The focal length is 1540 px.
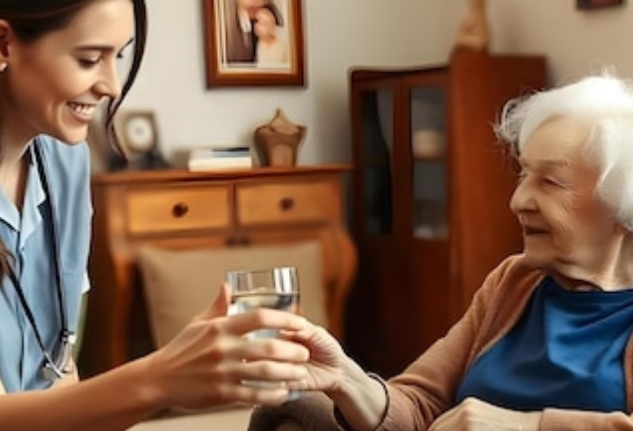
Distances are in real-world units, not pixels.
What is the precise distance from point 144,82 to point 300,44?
572mm

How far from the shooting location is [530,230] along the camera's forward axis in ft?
7.24

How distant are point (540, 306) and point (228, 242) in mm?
2601

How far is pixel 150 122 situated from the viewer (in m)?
4.96

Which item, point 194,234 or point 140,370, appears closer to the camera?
point 140,370

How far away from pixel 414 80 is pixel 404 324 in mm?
788

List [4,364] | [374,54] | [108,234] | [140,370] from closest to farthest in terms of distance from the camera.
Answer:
[140,370]
[4,364]
[108,234]
[374,54]

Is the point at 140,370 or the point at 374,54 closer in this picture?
the point at 140,370

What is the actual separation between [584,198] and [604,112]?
0.47ft

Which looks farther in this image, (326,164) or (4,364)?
(326,164)

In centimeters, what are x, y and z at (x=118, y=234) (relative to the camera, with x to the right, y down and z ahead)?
(-59, 6, 456)

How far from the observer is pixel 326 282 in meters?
4.81

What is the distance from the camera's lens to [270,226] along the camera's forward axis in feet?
15.8

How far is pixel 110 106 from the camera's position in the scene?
210 cm

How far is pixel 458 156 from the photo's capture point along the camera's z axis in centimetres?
470

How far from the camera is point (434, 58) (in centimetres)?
552

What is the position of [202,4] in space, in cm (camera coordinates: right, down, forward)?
(-37, -69, 508)

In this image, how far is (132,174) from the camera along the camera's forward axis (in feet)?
15.2

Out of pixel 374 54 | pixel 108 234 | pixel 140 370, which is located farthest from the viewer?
pixel 374 54

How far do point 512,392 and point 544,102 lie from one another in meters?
0.44

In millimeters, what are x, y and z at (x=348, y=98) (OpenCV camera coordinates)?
(111, -405, 5361)

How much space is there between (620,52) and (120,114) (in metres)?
1.57

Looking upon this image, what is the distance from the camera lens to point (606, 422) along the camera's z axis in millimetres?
1954
